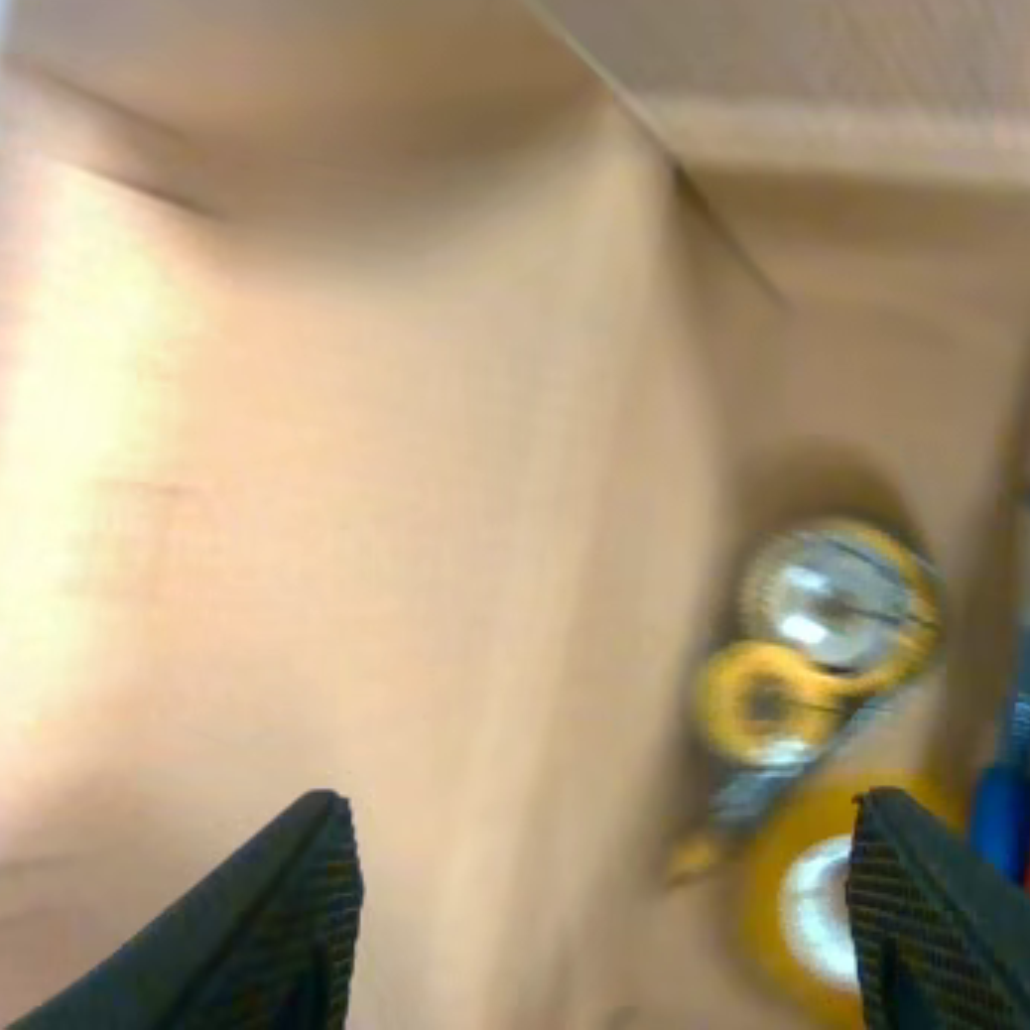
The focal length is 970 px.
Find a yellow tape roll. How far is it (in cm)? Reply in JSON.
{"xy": [867, 629], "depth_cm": 22.7}
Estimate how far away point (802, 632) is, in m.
0.231
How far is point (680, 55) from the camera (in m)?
0.257
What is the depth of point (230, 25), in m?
0.185
